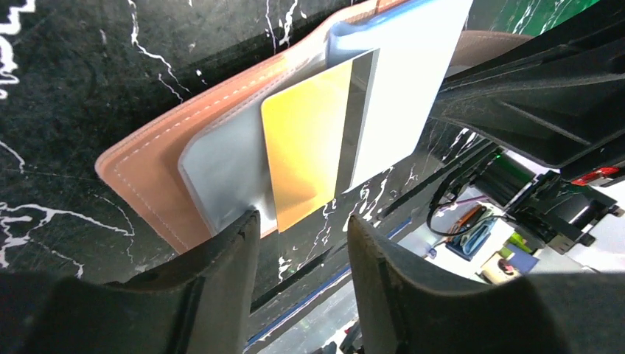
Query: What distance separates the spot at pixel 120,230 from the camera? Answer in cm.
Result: 10.8 centimeters
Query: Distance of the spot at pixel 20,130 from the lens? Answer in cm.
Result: 7.0 centimeters
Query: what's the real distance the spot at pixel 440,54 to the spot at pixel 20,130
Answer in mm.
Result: 146 millimeters
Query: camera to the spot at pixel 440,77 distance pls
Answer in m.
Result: 0.151 meters
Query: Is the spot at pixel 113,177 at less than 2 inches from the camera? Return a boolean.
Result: false
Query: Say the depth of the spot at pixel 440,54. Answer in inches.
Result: 5.4 inches
